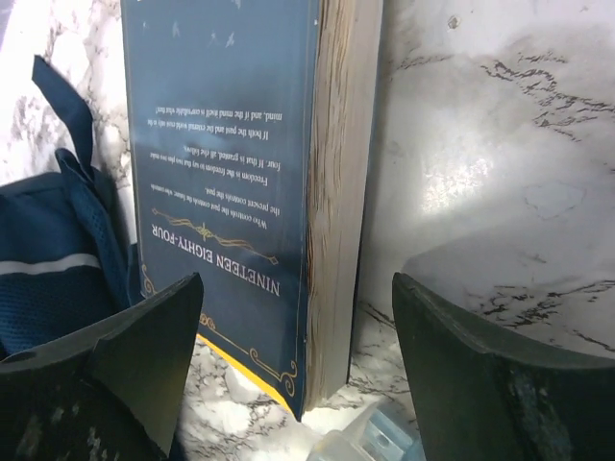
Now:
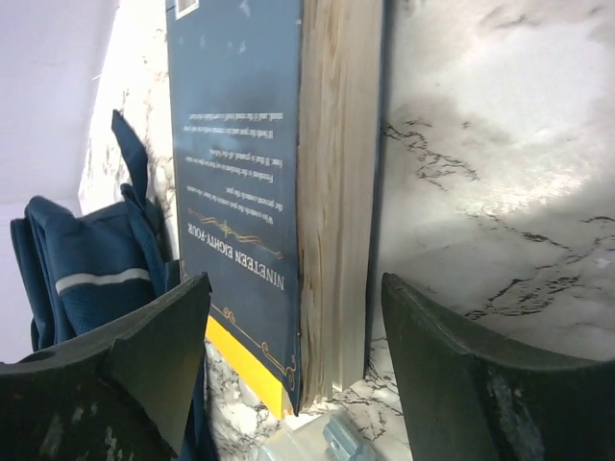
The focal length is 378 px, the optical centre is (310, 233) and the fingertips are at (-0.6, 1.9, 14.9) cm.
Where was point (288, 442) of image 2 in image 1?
[345, 445]
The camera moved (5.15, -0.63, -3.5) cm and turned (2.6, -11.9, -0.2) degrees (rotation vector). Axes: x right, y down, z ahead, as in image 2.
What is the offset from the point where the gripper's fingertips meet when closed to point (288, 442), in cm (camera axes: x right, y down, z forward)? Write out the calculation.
Same point in image 1: (345, 445)
Lens distortion: small
Corrected for the turn = (345, 445) rotated by (-2.6, 11.9, 0.2) degrees = (428, 478)
Parallax in x = 428 - 288 = 140 px
Pixels from centre = 428 - 310 = 118 px
Depth = (focal length · move right - pixels from centre · move ahead) / parallax = (378 · 5.15 - 118 · (-3.5)) / 140 = (1946.7 - (-413)) / 140 = 2359.7 / 140 = 16.9 cm
Right of the camera ≈ -1.0 cm
Down from the camera ≈ 9.5 cm
Offset = (right, down, depth) - fingertips = (-1.0, 9.5, 16.9) - (-0.6, 1.9, 14.9) = (-0.4, 7.6, 2.0) cm
If I closed now, would that point be between the fingertips? no
